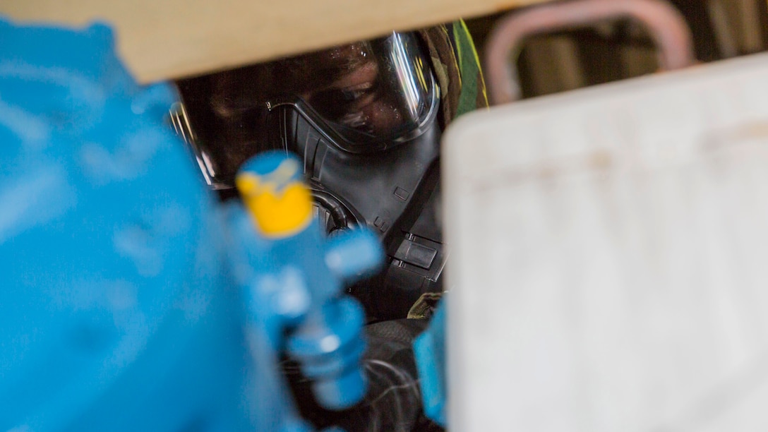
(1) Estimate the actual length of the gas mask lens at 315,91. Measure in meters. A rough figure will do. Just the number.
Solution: 0.16
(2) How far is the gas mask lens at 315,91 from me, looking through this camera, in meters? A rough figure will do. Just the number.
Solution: 0.65
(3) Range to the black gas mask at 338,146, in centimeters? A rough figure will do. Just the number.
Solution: 65
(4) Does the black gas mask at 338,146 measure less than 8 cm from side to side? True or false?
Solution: false
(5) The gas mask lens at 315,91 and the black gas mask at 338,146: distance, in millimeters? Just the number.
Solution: 37
